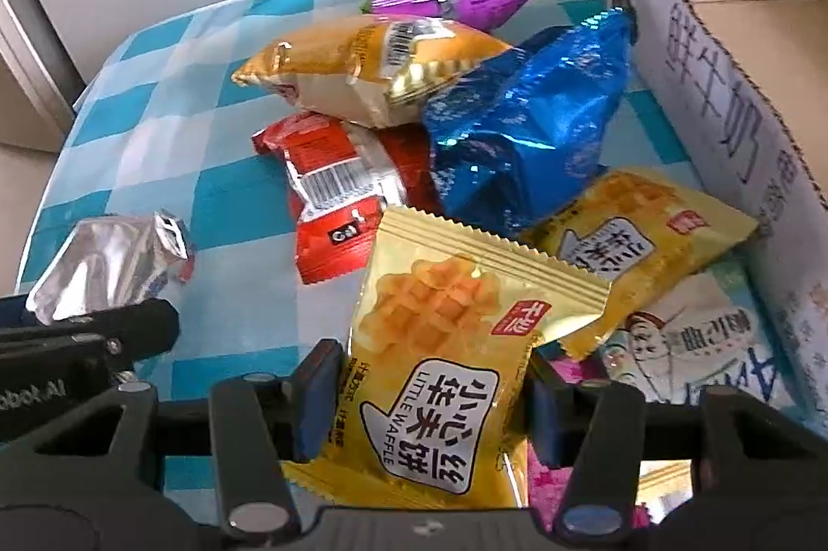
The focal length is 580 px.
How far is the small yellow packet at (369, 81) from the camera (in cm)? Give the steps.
Real size ~ 4.5 cm
Edges: (367, 125), (372, 16)
Size in the image = sqrt((372 - 367)**2 + (125 - 16)**2) = 109 px
Distance = focal length * real size / size in the image = 580 * 4.5 / 109 = 23.9 cm
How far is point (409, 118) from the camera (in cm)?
21.5
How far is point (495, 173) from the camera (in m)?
0.190
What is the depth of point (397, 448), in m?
0.117
